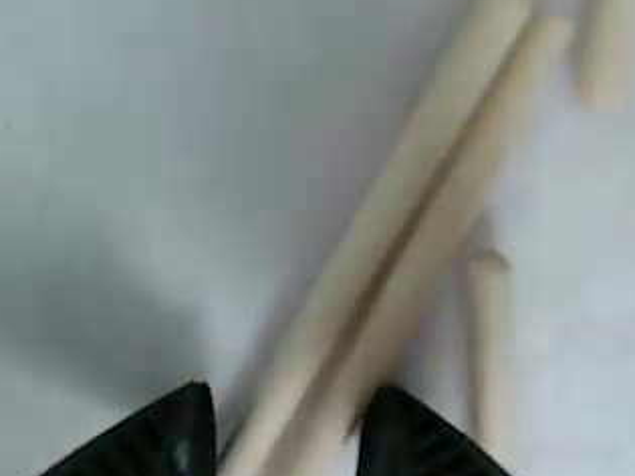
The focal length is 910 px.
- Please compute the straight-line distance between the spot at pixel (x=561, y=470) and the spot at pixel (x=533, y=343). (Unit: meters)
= 0.019
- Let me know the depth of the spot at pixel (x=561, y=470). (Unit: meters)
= 0.121
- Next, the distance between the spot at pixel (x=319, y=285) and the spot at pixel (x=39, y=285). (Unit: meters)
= 0.034
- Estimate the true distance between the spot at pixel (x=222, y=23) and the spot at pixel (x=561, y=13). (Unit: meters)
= 0.037
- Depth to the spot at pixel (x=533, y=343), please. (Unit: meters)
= 0.115
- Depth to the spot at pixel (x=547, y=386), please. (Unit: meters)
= 0.117
